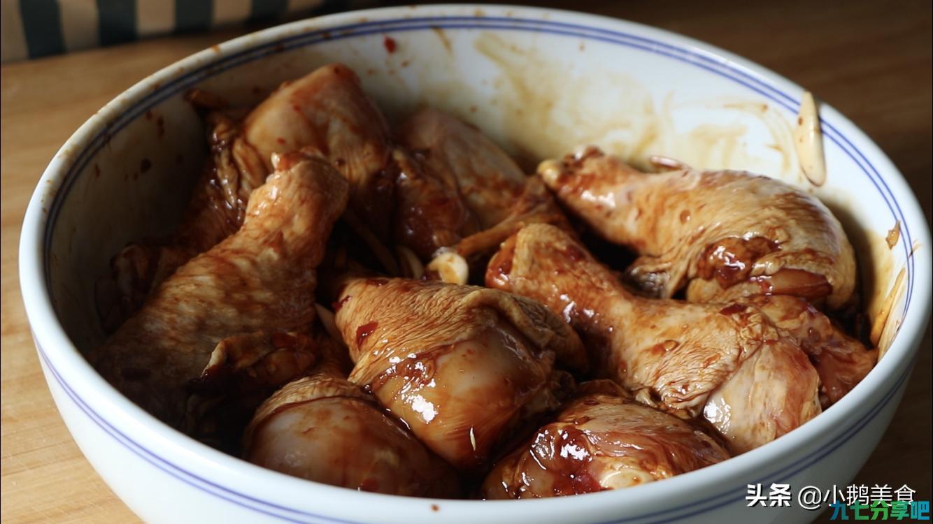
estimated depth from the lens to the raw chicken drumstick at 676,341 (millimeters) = 484
